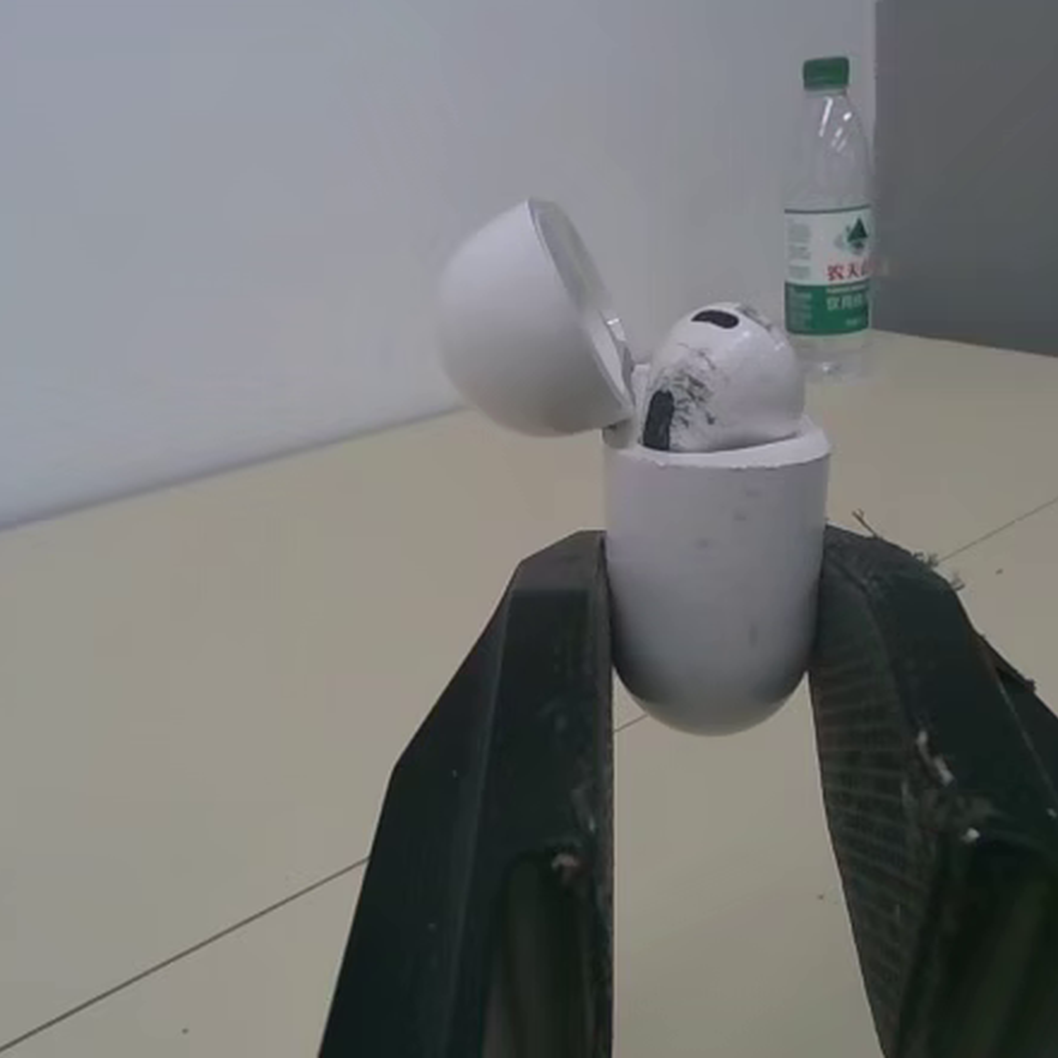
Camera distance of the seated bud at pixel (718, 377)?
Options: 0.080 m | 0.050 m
0.080 m
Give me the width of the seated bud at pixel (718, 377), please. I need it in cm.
1.4 cm
